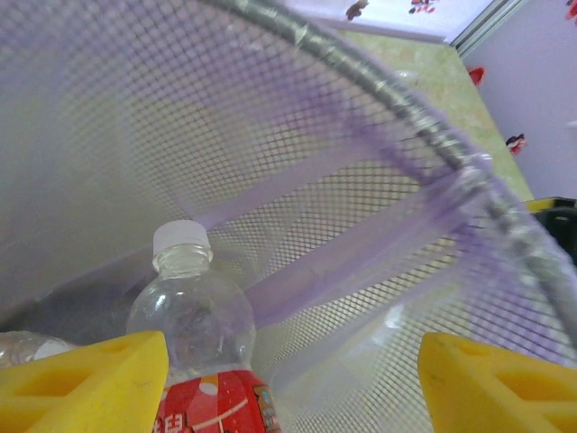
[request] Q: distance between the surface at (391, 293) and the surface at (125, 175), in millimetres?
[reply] Around 126 mm
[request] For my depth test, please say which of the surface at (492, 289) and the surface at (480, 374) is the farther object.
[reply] The surface at (492, 289)
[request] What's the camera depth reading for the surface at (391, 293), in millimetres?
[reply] Around 151 mm
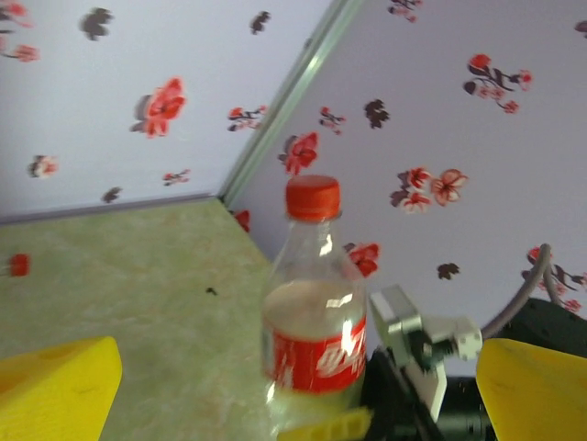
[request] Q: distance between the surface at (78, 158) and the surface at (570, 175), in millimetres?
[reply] Around 781 mm
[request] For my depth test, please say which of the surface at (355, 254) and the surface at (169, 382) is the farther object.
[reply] The surface at (355, 254)
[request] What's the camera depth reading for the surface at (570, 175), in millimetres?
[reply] Around 562 mm
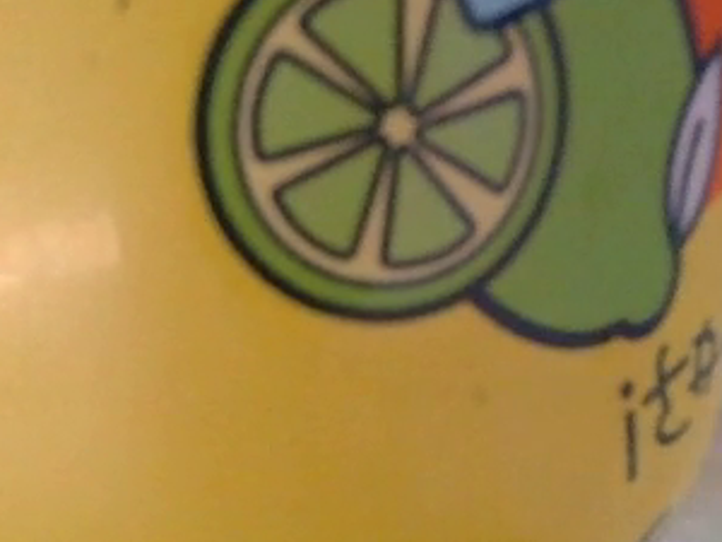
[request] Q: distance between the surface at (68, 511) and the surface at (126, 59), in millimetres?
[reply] Around 25 mm
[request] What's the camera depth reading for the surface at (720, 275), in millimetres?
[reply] Around 66 mm
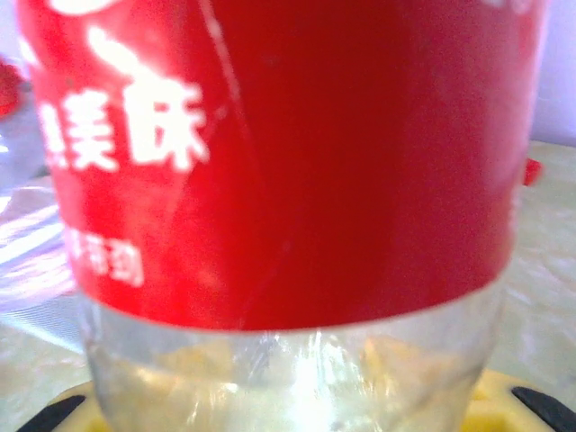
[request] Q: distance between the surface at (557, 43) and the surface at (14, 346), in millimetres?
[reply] Around 814 mm
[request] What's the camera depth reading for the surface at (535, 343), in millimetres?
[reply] Around 319 mm
